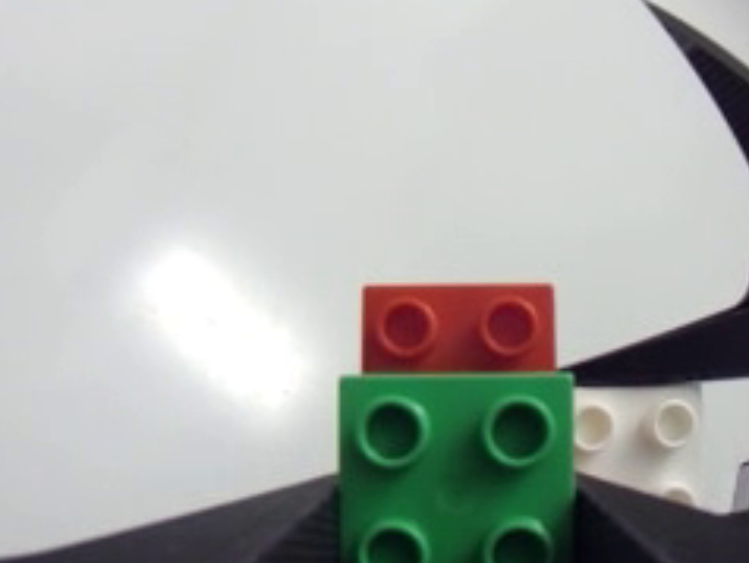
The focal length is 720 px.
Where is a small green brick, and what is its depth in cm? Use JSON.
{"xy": [454, 441], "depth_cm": 9.8}
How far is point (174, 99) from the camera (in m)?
0.338
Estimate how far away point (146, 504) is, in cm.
24.9
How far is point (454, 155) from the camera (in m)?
0.447
